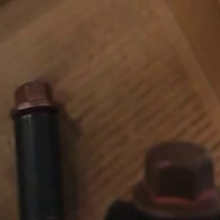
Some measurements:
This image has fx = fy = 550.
Of the spot at (x=16, y=3) and the sleeved bolt at (x=175, y=170), which lies nearer to the camera?
=> the sleeved bolt at (x=175, y=170)
Of the spot at (x=118, y=43) and the spot at (x=178, y=159), which lies nearer to the camera?
=> the spot at (x=178, y=159)
distance from camera to the spot at (x=64, y=61)?
=> 237 mm
Tell me the distance between the camera and the spot at (x=32, y=168).
=> 215 mm
Range to the spot at (x=54, y=57)?
=> 237 mm
What's the distance from my viewpoint to the spot at (x=165, y=31)?
=> 241 mm
How much distance lies between the spot at (x=165, y=31) and the sleeved bolt at (x=175, y=170), point to point?
=> 146 mm
